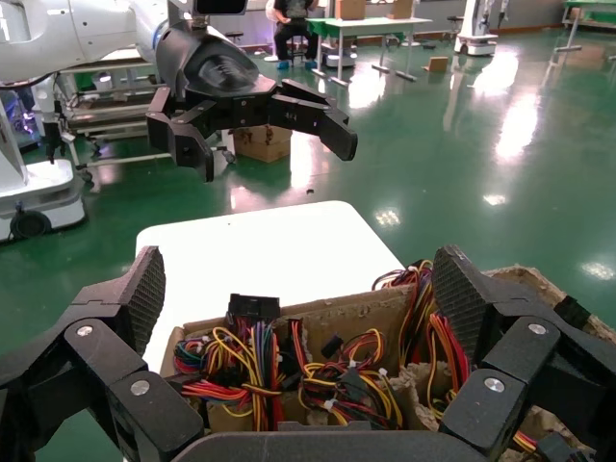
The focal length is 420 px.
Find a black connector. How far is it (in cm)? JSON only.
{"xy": [253, 307], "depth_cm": 42.2}
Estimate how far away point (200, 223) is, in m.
1.122
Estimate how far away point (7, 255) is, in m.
2.238
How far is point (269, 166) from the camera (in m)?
3.075
